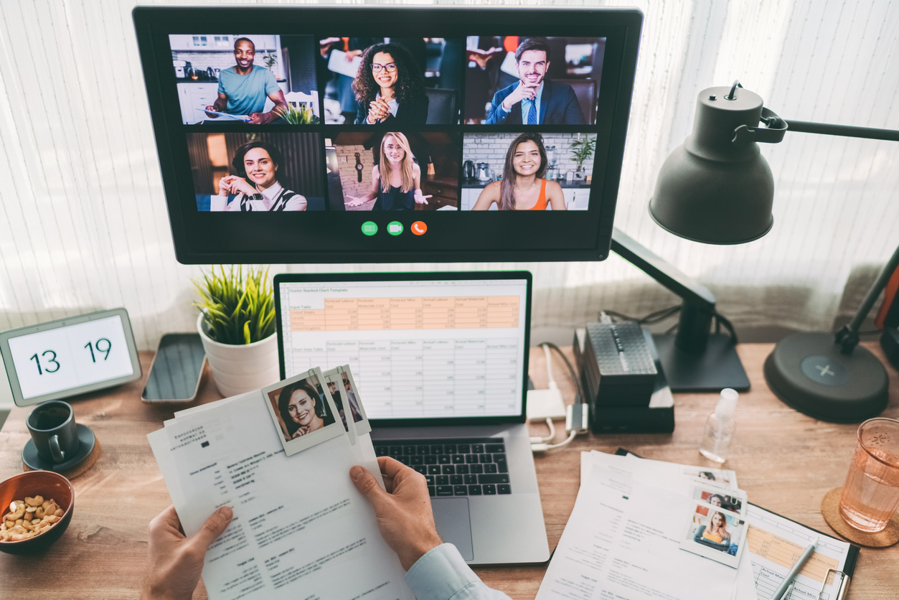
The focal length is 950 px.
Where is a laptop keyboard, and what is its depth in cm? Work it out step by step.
Position in the image: (455, 464)
Endpoints: (376, 450), (507, 475)
Size in the image = sqrt((507 - 376)**2 + (475 - 450)**2) = 133 px
True size ~ 17.5 cm
Distance from the camera = focal length * true size / size in the image = 950 * 17.5 / 133 = 125.0 cm
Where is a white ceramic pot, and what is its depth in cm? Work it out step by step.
Position in the image: (241, 363)
Endpoints: (206, 354), (280, 373)
Size in the image = sqrt((280 - 206)**2 + (373 - 354)**2) = 76 px
True size ~ 10.6 cm
Distance from the camera = focal length * true size / size in the image = 950 * 10.6 / 76 = 132.5 cm
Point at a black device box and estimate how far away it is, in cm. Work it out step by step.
Position in the image: (628, 414)
Endpoints: (575, 359), (671, 430)
Size in the image = sqrt((671 - 575)**2 + (430 - 359)**2) = 119 px
True size ~ 16.7 cm
Distance from the camera = focal length * true size / size in the image = 950 * 16.7 / 119 = 133.3 cm
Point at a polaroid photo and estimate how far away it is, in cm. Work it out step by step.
Position in the image: (303, 411)
Endpoints: (290, 378), (316, 443)
Size in the image = sqrt((316 - 290)**2 + (443 - 378)**2) = 70 px
True size ~ 7.9 cm
Distance from the camera = focal length * true size / size in the image = 950 * 7.9 / 70 = 107.2 cm
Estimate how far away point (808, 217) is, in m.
1.45
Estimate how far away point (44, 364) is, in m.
1.33
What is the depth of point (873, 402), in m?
1.33
